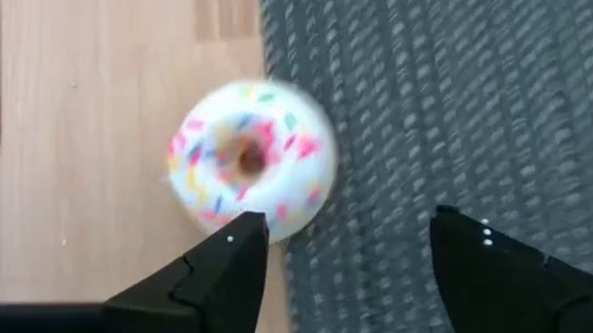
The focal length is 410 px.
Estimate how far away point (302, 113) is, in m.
0.117
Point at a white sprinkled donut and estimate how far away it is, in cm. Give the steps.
Pixel: (253, 156)
Opposite edges: (170, 145), (334, 171)
Size in pixels = sqrt((334 - 170)**2 + (171 - 145)**2) = 166 px
Physical size ~ 4.8 cm
Depth = focal length * physical size / size in pixels = 410 * 4.8 / 166 = 11.9 cm
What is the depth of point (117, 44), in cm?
13.9
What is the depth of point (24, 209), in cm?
13.2
